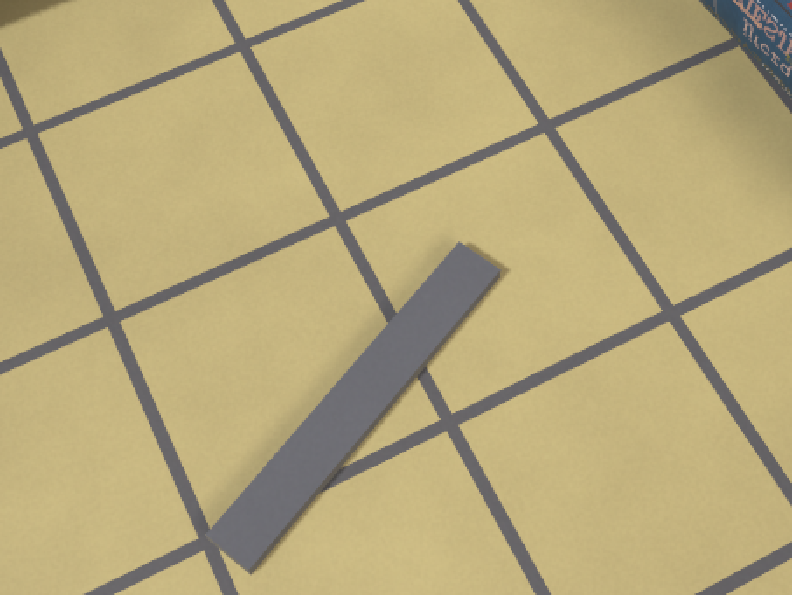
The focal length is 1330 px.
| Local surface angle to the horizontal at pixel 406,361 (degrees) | 1 |
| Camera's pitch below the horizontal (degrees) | 64 |
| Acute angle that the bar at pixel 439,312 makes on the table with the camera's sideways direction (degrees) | 51 |
